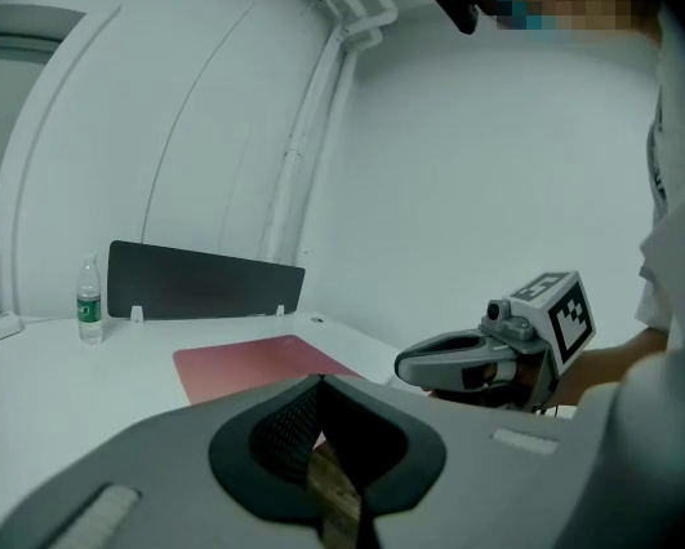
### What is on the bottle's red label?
The bottle's label is green, not red.

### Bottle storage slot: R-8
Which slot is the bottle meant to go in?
Slot R-8

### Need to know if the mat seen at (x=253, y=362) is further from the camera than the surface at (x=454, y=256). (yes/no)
No

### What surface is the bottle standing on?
A white table

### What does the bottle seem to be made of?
Clear plastic

